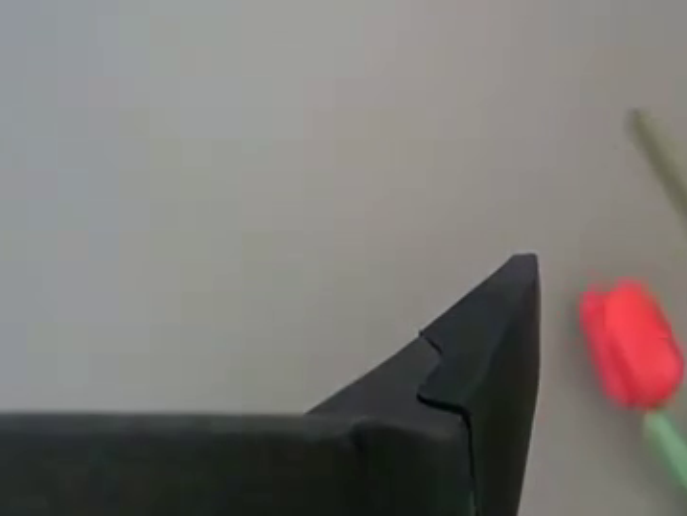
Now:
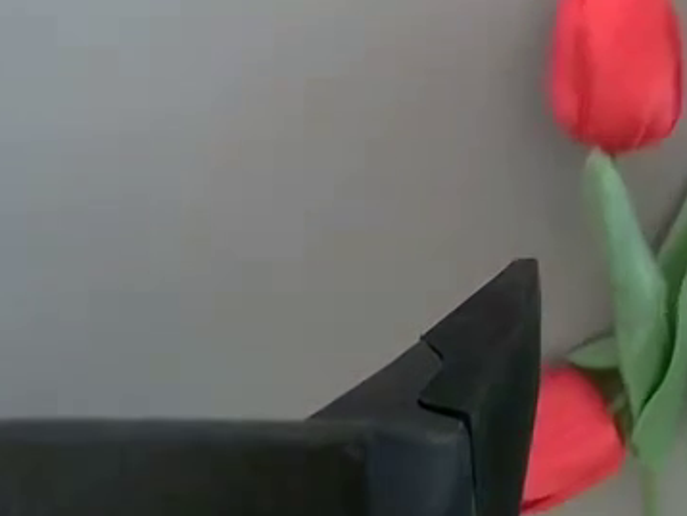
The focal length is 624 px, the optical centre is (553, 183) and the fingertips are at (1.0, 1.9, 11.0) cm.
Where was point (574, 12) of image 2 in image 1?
[601, 329]
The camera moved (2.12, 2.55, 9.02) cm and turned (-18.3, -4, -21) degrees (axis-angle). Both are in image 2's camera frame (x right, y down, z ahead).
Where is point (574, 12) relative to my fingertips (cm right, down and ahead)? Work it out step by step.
Match in image 1: (601, 329)
Lens distortion: small
Without the rotation = (601, 329) rotated by (18.3, 4, 21) degrees = (624, 147)
Parallax in y = 147 - 12 = 135 px
Pixels from centre = 147 - 183 = -36 px
Depth = (focal length * move down - pixels from centre * move ahead) / parallax = (624 * 2.55 - (-36) * 9.02) / 135 = (1591.2 - (-324.72)) / 135 = 1915.92 / 135 = 14.2 cm
Right of the camera = (x - centre x) * depth / focal length = (574 - 553) * 14.2 / 624 = 0.5 cm
Down from the camera = (y - centre y) * depth / focal length = (12 - 183) * 14.2 / 624 = -3.9 cm
From the fingertips = (right, down, depth) - fingertips = (0.5, -3.9, 14.2) - (1.0, 1.9, 11.0) = (-0.5, -5.8, 3.2) cm
Between the fingers? no
